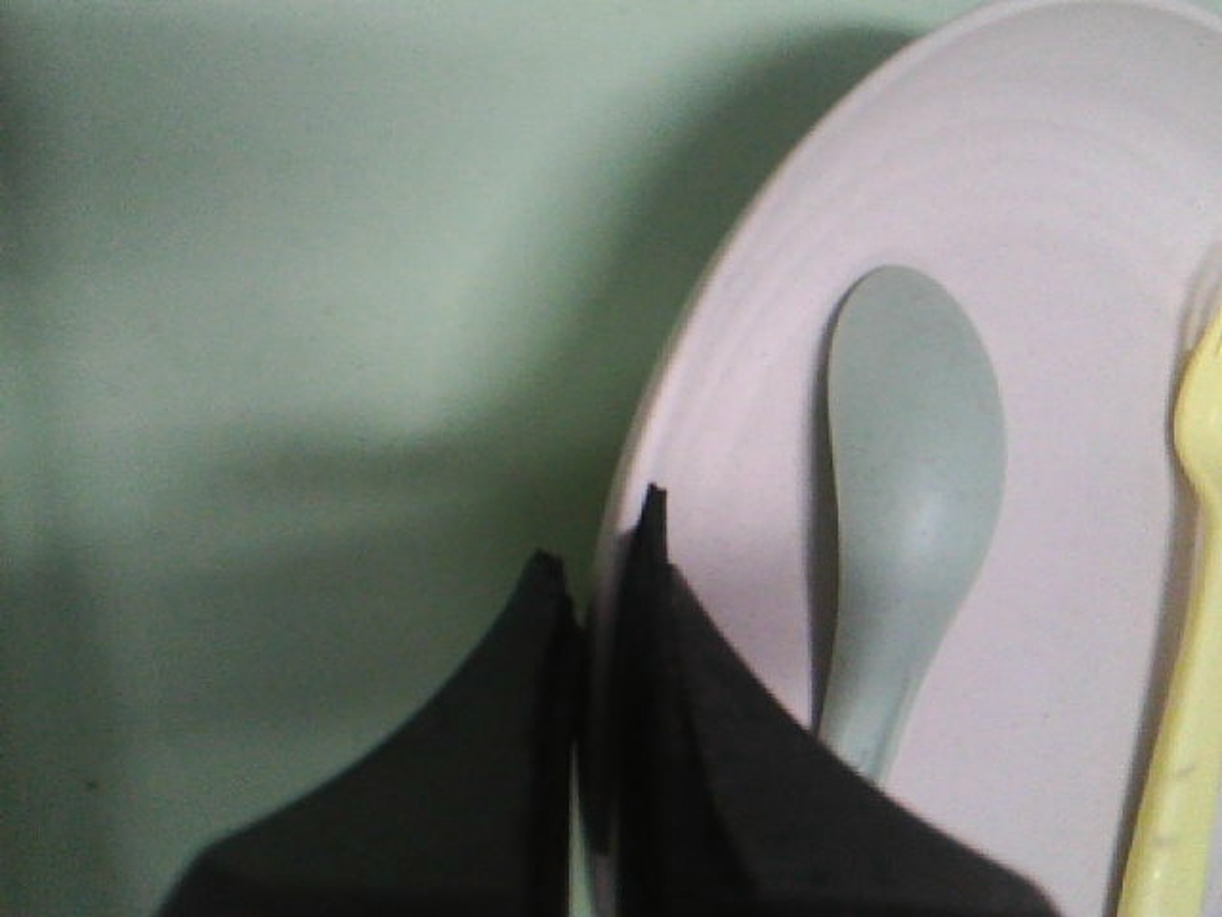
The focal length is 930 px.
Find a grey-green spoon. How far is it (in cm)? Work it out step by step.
Location: (913, 400)
Edges: (909, 706), (920, 273)
Size in pixels = sqrt((920 - 909)^2 + (706 - 273)^2) = 433 px
Real size: about 8.1 cm
Depth = focal length * real size / size in pixels = 930 * 8.1 / 433 = 17.4 cm
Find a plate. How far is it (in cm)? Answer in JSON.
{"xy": [1028, 157], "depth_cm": 17.9}
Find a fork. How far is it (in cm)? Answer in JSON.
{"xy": [1169, 854], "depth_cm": 21.5}
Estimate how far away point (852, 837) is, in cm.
6.5
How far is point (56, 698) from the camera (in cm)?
11.8
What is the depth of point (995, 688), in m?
0.193
